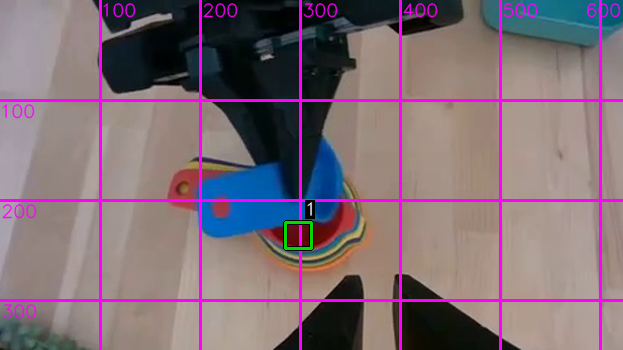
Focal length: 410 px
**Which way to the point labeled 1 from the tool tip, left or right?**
left

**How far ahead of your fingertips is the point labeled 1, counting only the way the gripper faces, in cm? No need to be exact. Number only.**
18

